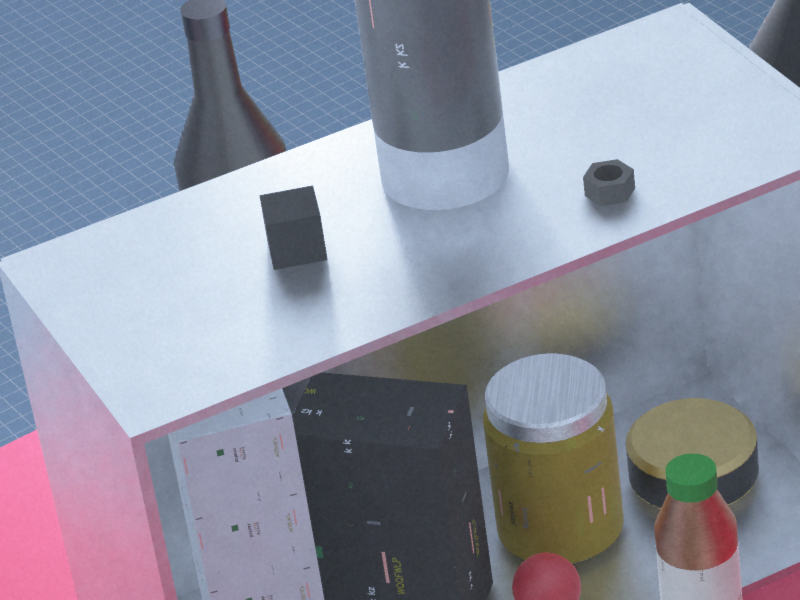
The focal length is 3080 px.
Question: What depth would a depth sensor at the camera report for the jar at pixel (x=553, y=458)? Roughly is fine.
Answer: About 1.9m from the camera.

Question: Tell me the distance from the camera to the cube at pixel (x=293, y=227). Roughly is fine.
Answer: The depth is 1.7m.

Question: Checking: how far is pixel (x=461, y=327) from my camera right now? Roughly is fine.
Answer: 2.0m.

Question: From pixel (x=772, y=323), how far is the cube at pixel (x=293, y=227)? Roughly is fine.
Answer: roughly 0.4m

